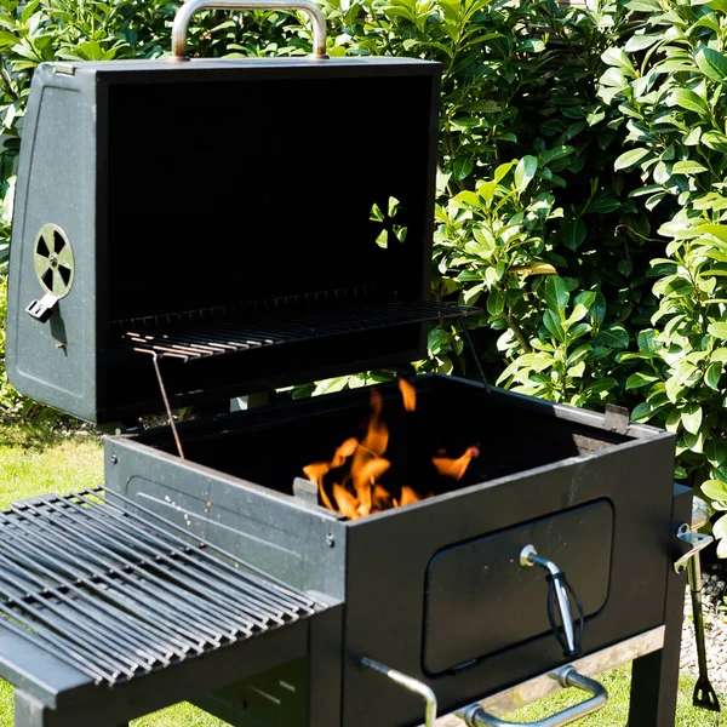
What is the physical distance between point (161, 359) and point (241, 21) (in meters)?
2.17

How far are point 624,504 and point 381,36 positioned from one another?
175 centimetres

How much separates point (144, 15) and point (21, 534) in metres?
2.77

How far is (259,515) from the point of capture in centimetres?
183

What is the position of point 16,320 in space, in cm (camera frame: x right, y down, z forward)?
(-60, -7, 217)

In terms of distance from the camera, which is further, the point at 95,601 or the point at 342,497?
the point at 342,497

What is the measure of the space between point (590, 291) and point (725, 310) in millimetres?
387

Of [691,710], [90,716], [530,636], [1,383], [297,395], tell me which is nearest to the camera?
[90,716]

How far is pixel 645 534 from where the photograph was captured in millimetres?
2162

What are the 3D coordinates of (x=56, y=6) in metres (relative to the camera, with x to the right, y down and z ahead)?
(-1.01, -1.17, 4.14)

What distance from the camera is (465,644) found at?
6.25 ft

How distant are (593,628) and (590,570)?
109mm

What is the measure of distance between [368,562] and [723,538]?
1.58 m

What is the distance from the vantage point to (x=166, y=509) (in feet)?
6.48

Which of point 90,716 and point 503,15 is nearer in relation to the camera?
point 90,716

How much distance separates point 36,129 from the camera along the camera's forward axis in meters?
2.02

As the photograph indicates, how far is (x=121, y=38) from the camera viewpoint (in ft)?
13.4

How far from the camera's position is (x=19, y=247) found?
2111mm

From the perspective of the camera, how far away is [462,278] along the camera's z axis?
330 centimetres

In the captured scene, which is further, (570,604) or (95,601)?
(570,604)

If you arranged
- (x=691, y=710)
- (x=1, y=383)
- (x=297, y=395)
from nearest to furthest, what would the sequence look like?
(x=691, y=710), (x=297, y=395), (x=1, y=383)

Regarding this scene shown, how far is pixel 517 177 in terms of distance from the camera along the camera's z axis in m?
3.19

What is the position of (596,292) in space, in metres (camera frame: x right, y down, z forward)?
(0.60, -0.18, 3.25)
